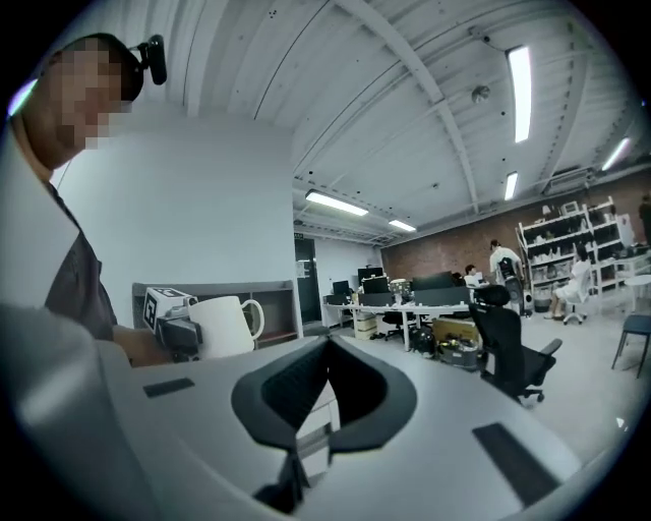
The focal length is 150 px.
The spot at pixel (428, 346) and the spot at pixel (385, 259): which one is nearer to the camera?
spot at pixel (428, 346)
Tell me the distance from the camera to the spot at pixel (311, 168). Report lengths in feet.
6.5
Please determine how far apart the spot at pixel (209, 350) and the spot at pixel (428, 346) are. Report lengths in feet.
8.1
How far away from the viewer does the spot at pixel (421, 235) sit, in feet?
14.9
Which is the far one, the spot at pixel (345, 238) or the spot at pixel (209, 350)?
spot at pixel (345, 238)
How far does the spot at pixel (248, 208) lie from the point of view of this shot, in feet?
3.3
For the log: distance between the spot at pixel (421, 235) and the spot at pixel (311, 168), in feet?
13.7
